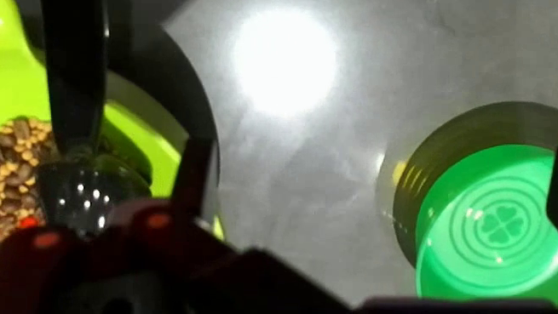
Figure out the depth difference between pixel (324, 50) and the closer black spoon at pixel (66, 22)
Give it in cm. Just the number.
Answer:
12.6
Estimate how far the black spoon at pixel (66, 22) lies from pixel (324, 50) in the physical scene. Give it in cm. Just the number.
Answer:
15.5
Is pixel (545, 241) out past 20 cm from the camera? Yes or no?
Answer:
yes
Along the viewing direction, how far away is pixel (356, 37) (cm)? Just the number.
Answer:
31.7
